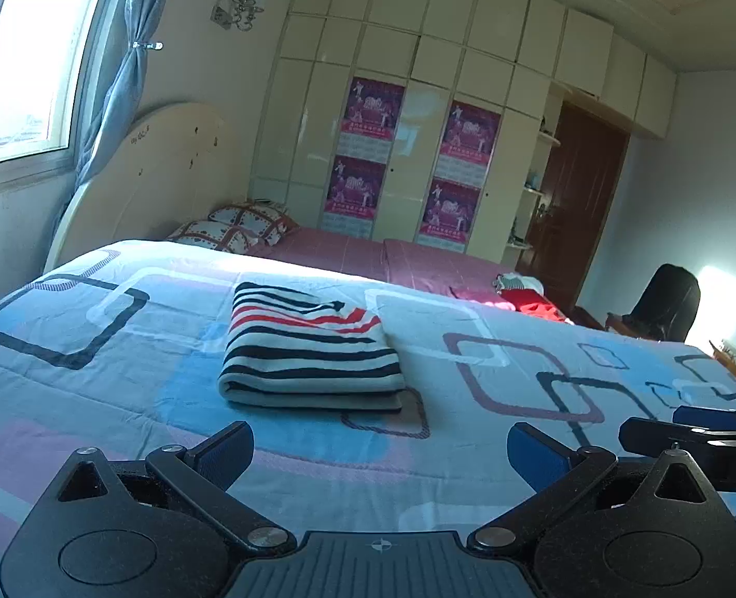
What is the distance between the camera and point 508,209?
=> Approx. 302cm
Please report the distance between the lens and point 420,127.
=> Approx. 275cm
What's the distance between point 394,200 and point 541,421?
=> Approx. 264cm
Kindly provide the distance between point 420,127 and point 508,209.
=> Approx. 98cm
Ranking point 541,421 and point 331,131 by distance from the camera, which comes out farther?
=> Point 331,131
